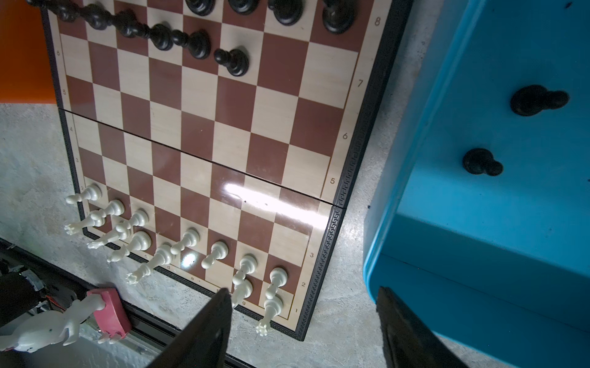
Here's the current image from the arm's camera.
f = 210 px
the blue tray at x=478, y=223 lateral offset	Right by 4.9 in.
TCP to the blue tray at x=478, y=223 along tool axis	2.1 in.
